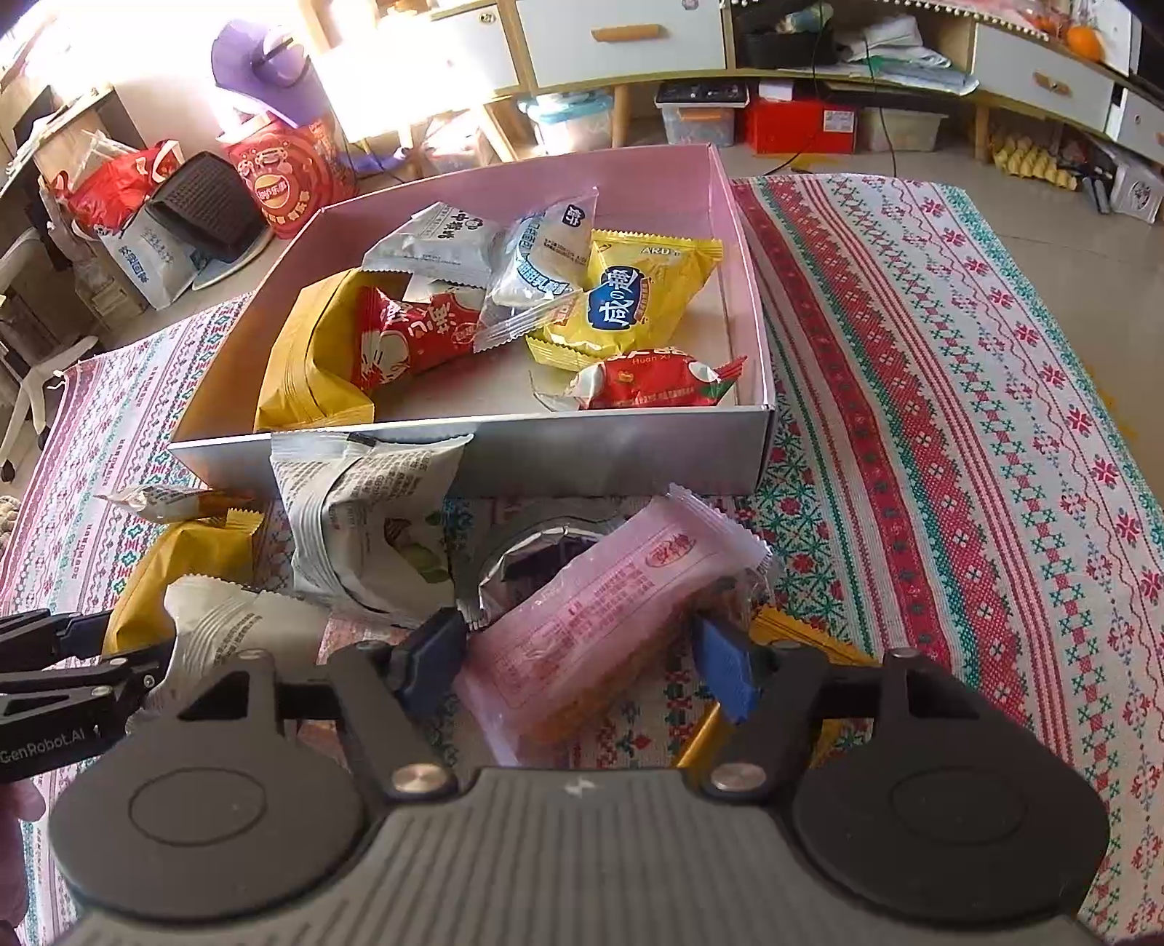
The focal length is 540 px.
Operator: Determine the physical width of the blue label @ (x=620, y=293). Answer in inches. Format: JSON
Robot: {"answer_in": 0.9}
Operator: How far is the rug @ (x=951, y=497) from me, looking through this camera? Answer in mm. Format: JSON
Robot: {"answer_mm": 167}
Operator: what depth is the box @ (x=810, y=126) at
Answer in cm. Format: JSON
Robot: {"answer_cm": 84.0}
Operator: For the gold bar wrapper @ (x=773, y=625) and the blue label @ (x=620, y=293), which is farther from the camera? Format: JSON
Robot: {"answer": "blue label"}
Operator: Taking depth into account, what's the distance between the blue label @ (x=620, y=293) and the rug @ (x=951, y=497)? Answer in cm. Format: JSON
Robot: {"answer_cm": 15.1}
